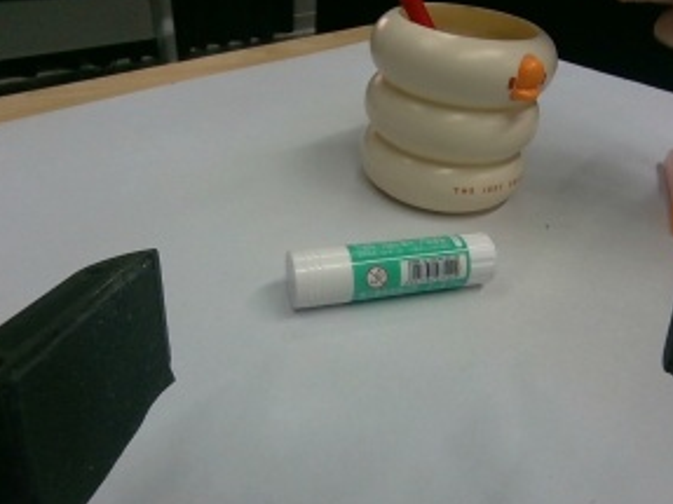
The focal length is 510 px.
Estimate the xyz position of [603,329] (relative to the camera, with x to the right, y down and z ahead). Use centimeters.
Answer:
(12.5, 3.6, 23.0)

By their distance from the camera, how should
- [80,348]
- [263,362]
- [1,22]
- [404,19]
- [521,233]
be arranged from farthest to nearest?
[1,22] → [521,233] → [404,19] → [263,362] → [80,348]

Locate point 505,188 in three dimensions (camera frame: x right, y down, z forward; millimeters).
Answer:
(98, -37, 289)

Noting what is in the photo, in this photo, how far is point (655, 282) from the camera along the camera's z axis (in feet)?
0.854

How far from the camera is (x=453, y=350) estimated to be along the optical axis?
0.214m

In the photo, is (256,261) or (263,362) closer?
(263,362)

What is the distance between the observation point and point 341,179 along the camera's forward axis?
324 mm

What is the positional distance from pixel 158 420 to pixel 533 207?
244mm

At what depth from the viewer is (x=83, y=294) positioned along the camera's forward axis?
71 millimetres

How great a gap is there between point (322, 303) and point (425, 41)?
13.8cm

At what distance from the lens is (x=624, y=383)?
204 millimetres

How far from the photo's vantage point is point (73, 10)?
155.1 centimetres

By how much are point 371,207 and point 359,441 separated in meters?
0.154

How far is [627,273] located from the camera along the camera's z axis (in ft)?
0.869

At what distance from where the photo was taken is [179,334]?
0.697 feet

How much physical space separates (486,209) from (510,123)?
6.1cm

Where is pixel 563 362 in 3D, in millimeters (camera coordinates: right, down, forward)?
(97, 47, 212)

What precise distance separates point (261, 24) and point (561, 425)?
105.23 inches

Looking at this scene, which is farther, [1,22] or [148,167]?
[1,22]

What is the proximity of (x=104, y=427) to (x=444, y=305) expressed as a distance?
184mm

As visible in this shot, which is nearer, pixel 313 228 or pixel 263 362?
pixel 263 362

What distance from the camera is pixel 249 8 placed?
2.440m

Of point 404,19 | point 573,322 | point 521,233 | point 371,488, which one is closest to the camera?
point 371,488
